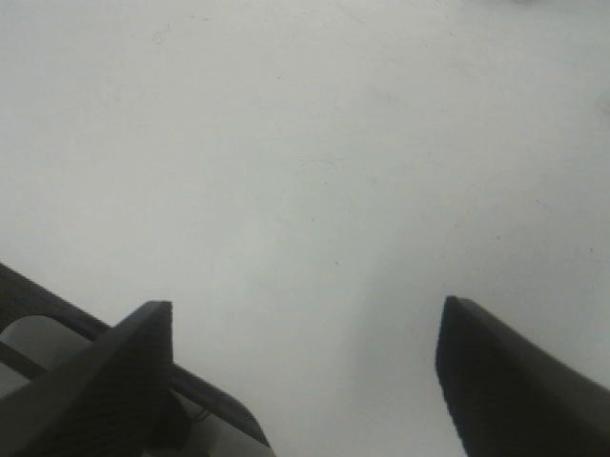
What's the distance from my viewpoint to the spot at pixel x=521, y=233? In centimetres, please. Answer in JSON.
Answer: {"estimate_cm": 30.4}
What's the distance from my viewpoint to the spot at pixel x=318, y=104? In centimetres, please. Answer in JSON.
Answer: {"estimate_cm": 33.1}
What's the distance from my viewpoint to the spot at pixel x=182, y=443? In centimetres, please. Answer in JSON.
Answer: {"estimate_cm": 30.3}
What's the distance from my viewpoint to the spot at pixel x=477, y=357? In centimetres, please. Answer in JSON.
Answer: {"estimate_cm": 9.9}
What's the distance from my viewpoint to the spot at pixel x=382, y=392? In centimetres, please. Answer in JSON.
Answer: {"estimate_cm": 29.8}
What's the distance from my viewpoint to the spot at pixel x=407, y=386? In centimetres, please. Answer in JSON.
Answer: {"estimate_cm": 29.7}
